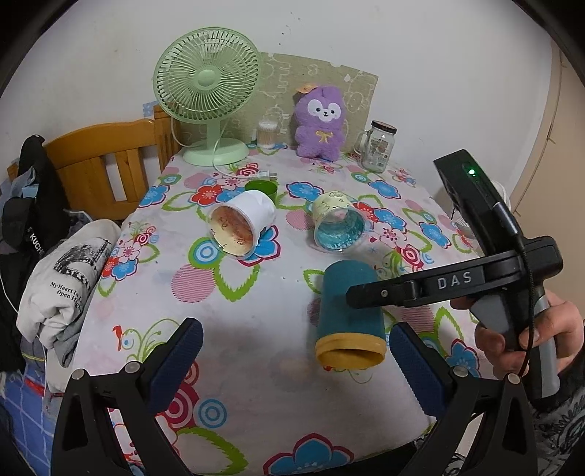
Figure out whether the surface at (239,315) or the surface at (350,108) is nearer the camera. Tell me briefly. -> Closer: the surface at (239,315)
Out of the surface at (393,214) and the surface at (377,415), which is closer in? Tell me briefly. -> Closer: the surface at (377,415)
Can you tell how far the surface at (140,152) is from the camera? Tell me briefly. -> About 52.4 cm from the camera.
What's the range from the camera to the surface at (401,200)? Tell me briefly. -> Estimated at 48.7 cm.
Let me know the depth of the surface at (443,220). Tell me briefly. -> Close to 46.4 cm.
